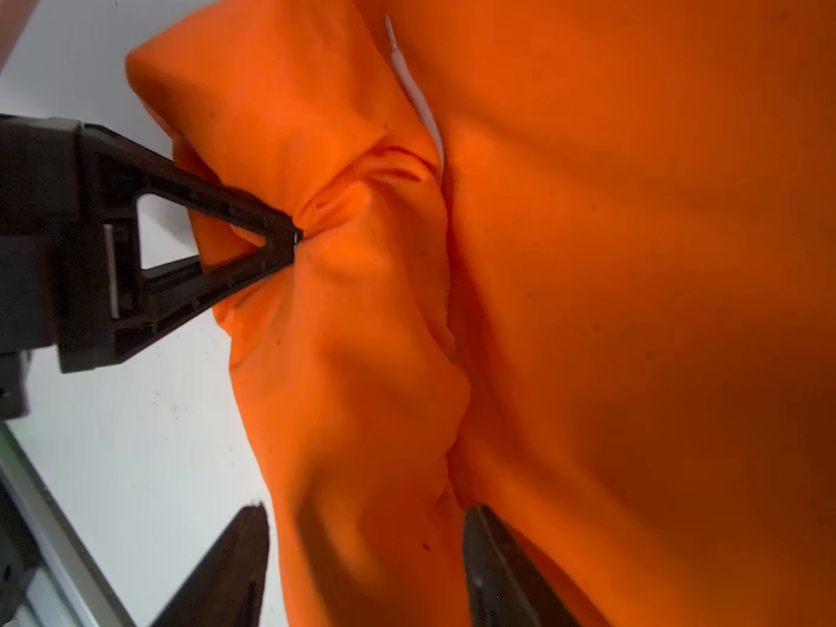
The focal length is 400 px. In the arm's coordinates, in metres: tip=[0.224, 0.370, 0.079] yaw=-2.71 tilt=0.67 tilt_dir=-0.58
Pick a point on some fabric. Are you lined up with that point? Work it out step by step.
Fabric: pixel (607, 333)
Going straight down, the gripper lands at: (429, 453)
Error right in the image ≈ 0.062 m
Error up in the image ≈ 0.044 m
Image right, in the arm's axes = (cos(yaw), sin(yaw)) = (cos(-2.71), sin(-2.71)) = (-0.908, -0.418)
Image up, in the arm's axes = (-sin(yaw), cos(yaw)) = (0.418, -0.908)
Move = error right · image right + error up · image up = 0.062 · (-0.908, -0.418) + 0.044 · (0.418, -0.908) = (-0.038, -0.066) m
Goal = tip + move = (0.224, 0.370) + (-0.038, -0.066) = (0.186, 0.304) m
Length of the move = √((-0.038)² + (-0.066)²) = 0.076 m
Lined up (within 0.02 m)? 0.076 ≥ 0.02, so no
